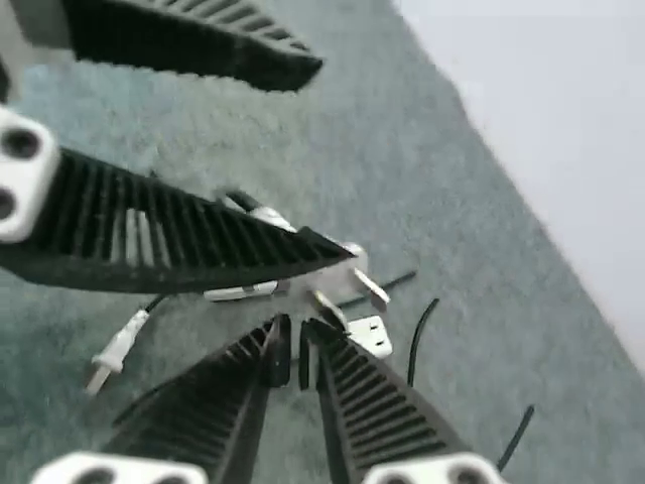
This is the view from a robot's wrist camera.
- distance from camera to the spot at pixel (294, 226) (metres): 0.370
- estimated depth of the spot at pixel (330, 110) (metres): 0.445
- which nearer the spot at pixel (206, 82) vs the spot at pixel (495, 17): spot at pixel (206, 82)
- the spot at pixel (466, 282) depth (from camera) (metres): 0.416
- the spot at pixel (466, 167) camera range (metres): 0.488
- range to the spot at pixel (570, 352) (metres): 0.431
